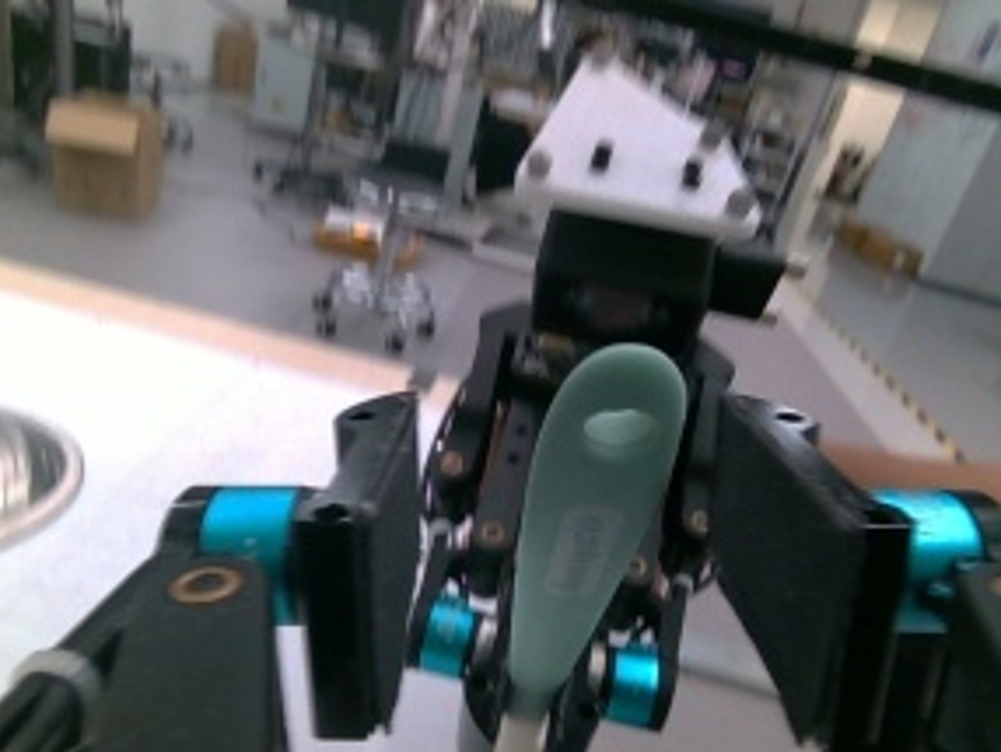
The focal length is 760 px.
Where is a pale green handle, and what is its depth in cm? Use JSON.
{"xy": [614, 421], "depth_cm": 10.6}
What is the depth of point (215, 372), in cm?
54.7
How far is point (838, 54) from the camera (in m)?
0.95
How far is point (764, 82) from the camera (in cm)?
443.3
